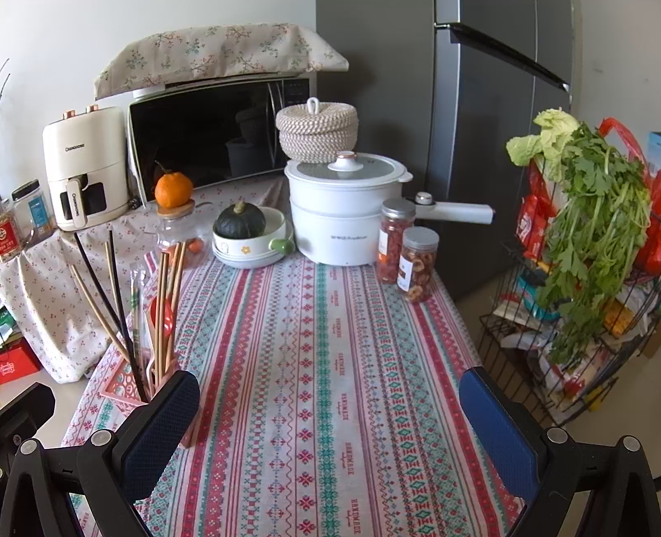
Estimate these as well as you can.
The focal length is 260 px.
Query: Do you think the dark green squash at (239, 219) or the spot at (261, 151) is closer to the camera?
Result: The dark green squash at (239, 219)
Query: Distance from the dark green squash at (239, 219) to the orange at (173, 189)? Roughly is fine. Write numbers in words.
Result: One hundred fifty-two millimetres
Query: Distance from the spot at (163, 366) to the spot at (587, 373)? Roughly is fine. Write numbers in words.
Result: Five hundred eighty-six millimetres
